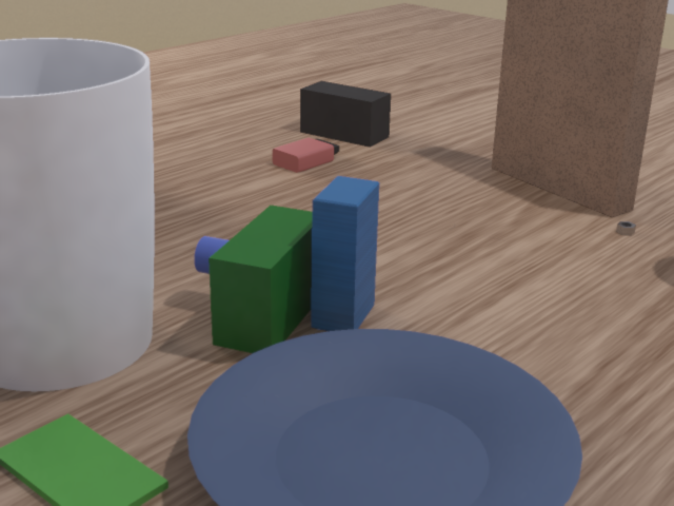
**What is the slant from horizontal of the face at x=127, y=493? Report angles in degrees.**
0

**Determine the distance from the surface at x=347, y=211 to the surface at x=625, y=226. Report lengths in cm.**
22.2

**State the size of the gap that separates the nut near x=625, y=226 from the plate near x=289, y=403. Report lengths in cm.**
19.5

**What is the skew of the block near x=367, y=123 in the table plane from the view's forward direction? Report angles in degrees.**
59

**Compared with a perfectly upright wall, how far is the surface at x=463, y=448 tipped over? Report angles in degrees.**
90

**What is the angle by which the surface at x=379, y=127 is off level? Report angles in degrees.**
90

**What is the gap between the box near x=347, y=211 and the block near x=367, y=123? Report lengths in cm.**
24.1

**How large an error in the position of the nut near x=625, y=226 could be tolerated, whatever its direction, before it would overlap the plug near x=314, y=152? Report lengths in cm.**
20.4

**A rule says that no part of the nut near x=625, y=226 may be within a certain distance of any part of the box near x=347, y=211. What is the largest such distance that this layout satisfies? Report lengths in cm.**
17.7

